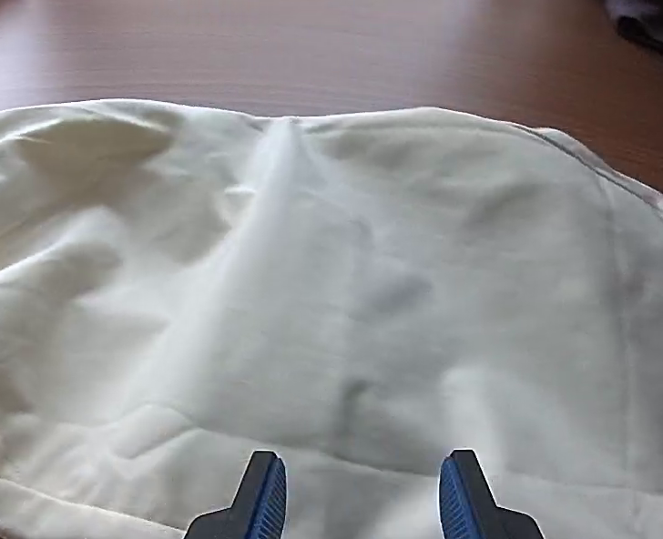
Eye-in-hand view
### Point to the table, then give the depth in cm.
(356, 8), 38.8 cm

